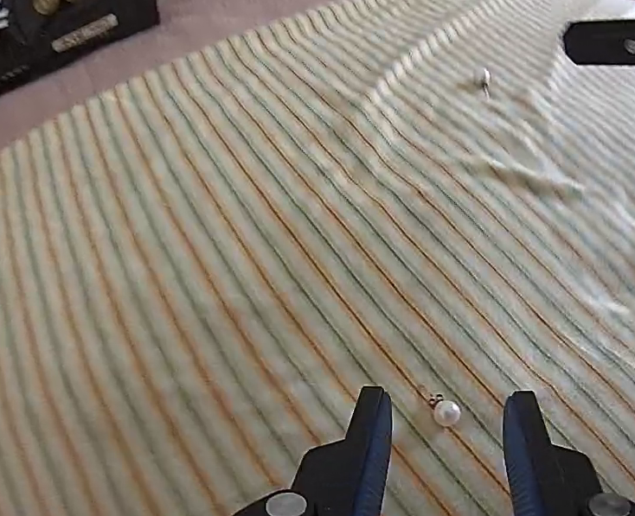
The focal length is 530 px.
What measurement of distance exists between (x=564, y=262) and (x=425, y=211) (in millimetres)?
62

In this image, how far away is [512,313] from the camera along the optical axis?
18.7 centimetres

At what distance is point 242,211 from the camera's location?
22.2 centimetres

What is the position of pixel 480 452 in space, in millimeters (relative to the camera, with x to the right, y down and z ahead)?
(49, 62, 155)

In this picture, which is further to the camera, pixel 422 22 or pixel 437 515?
pixel 422 22

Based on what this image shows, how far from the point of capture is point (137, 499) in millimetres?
150

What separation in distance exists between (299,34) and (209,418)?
0.24 meters

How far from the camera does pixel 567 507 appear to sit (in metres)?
0.07

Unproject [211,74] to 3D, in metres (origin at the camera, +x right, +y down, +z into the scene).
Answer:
(-0.063, -0.102, 0.287)

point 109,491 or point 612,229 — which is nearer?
point 109,491

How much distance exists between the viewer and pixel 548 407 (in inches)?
6.38

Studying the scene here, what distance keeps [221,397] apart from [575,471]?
119 millimetres

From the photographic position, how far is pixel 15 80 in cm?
30.7

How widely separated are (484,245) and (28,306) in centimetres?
18.9

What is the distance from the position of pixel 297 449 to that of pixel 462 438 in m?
0.05

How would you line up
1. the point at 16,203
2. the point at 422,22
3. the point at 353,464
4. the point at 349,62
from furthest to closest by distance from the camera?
the point at 422,22 > the point at 349,62 > the point at 16,203 > the point at 353,464

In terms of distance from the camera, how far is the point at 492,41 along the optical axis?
0.31 metres

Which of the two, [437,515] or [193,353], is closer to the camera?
[437,515]

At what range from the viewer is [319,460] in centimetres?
9.4

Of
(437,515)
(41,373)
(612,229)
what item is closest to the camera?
(437,515)

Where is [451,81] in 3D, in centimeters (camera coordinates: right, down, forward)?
(7.0, -9.8, 27.7)

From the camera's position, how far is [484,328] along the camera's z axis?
0.600 feet

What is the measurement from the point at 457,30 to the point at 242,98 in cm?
14.6
